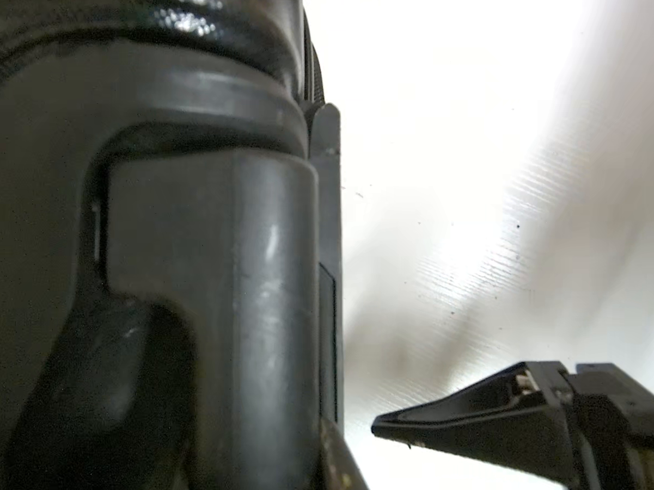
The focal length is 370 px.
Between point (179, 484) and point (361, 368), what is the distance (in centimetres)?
22.0

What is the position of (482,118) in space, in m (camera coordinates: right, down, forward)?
(0.111, -0.089, 0.296)

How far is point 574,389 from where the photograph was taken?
157 millimetres

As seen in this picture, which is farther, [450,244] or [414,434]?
[450,244]

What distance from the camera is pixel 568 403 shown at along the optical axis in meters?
0.159

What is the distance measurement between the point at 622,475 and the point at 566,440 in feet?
0.053

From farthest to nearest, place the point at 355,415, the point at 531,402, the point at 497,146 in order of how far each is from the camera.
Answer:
the point at 497,146
the point at 355,415
the point at 531,402

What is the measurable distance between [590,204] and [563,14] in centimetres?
13.5

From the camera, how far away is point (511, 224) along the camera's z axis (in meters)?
0.294

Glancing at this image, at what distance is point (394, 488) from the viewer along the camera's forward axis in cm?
27.6

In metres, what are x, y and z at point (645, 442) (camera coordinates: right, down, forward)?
(0.103, 0.061, 0.146)

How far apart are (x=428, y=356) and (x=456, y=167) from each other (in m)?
0.131

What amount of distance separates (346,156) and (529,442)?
0.628ft

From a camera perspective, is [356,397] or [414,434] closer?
[414,434]

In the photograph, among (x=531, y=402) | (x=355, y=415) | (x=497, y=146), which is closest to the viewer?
(x=531, y=402)

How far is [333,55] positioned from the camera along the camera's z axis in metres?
0.286

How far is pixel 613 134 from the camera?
1.004 ft

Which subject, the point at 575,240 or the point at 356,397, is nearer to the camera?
the point at 356,397

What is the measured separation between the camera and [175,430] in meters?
0.075

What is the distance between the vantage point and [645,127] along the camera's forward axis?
1.014 feet

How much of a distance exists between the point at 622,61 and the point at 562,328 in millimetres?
189

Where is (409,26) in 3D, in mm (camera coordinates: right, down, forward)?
(61, -158, 293)

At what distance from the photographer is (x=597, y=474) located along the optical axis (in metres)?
0.156
